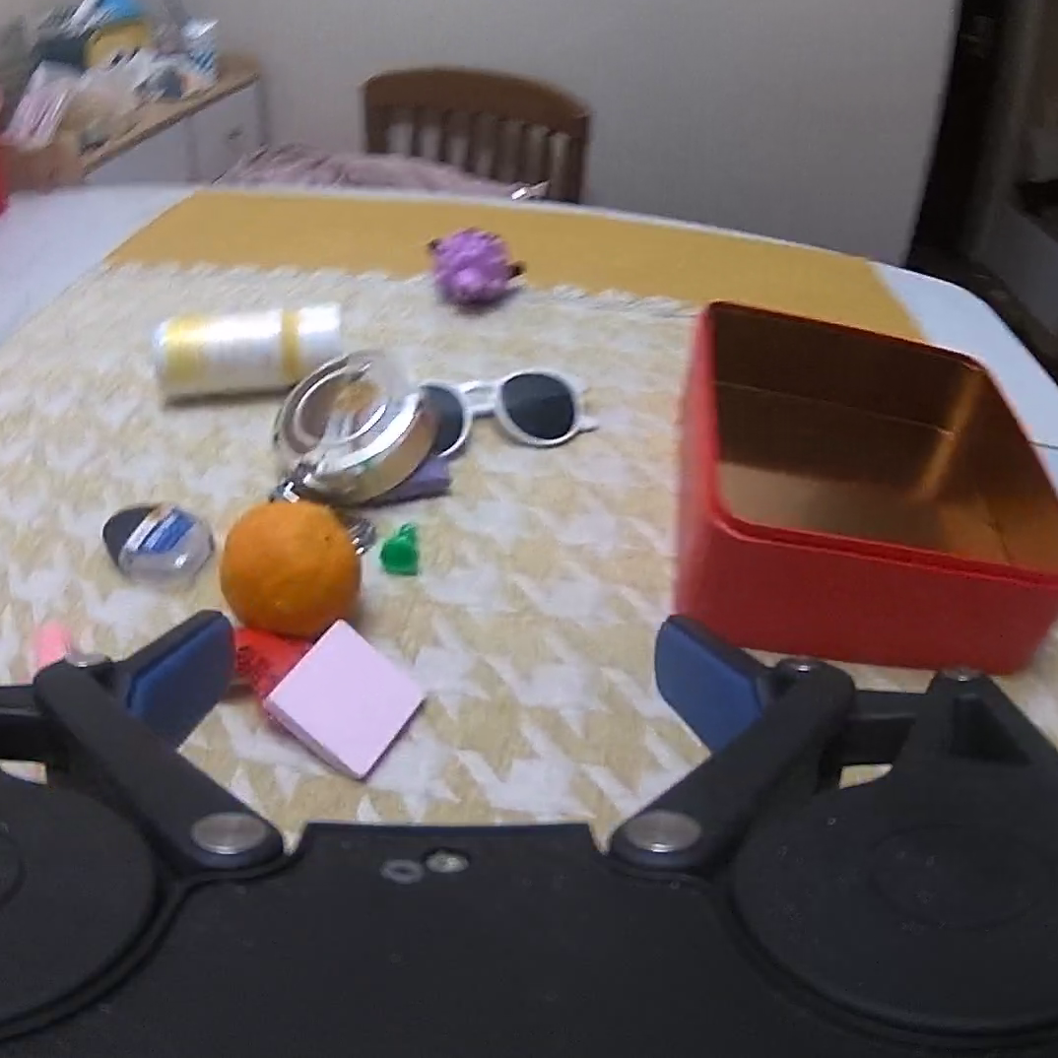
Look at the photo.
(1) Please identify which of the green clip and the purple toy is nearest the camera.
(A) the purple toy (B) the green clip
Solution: (B) the green clip
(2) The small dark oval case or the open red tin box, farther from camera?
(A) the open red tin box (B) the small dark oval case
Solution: (A) the open red tin box
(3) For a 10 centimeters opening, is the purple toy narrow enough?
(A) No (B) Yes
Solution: (B) Yes
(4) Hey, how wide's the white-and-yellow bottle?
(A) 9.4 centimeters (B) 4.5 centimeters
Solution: (B) 4.5 centimeters
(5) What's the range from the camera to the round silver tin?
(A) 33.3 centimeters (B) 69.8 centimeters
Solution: (A) 33.3 centimeters
